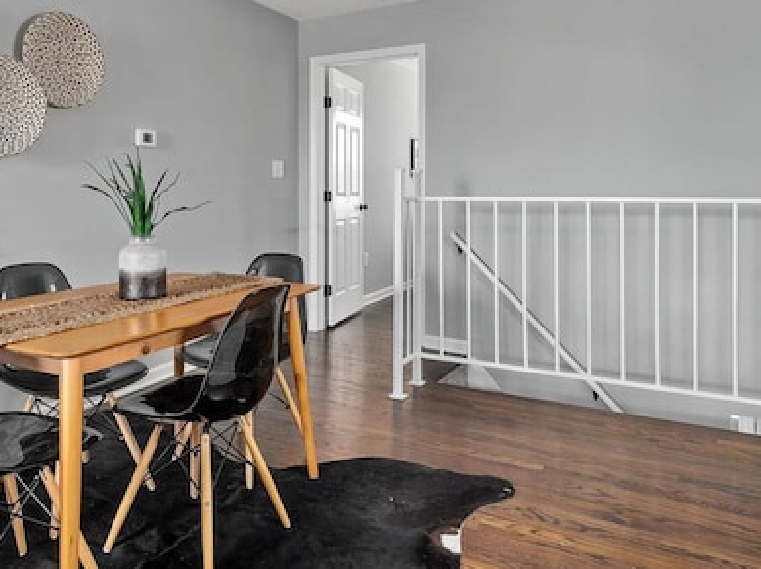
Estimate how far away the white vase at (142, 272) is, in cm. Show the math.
Edges: (142, 236), (142, 300)
True span ≈ 23.2 cm
Span in the image = 300 - 236 = 64 px
Focal length ≈ 600 px
Distance from the camera = focal length · true span / span in the image = 600 · 23.2 / 64 = 217.5 cm
